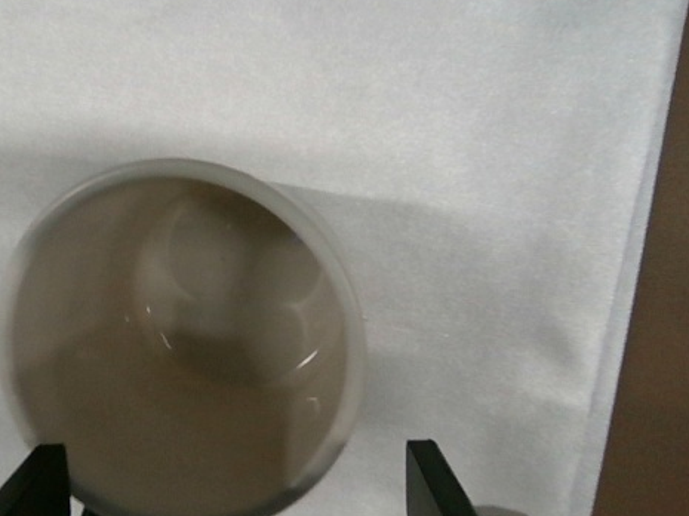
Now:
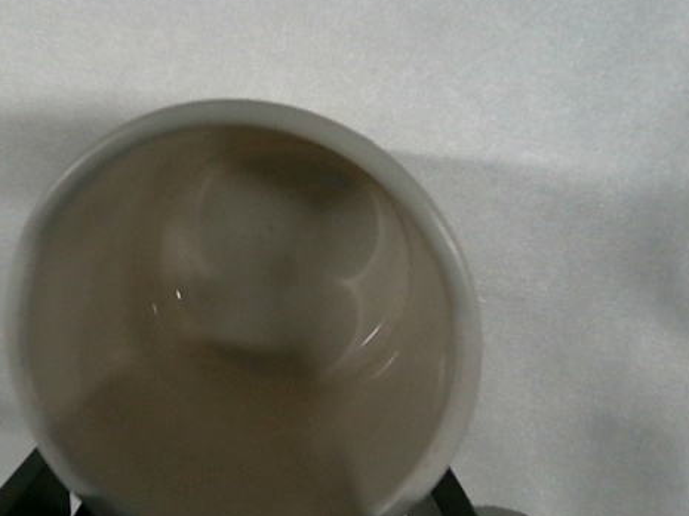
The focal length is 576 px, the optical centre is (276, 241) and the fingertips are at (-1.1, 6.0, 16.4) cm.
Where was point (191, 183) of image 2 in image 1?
[161, 217]
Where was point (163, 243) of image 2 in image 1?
[136, 267]
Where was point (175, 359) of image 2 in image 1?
[146, 361]
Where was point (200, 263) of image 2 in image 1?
[168, 283]
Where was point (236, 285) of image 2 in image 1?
[198, 302]
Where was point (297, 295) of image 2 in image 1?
[250, 313]
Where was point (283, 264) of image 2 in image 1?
[239, 287]
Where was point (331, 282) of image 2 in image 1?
[279, 304]
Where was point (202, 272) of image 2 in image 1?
[169, 290]
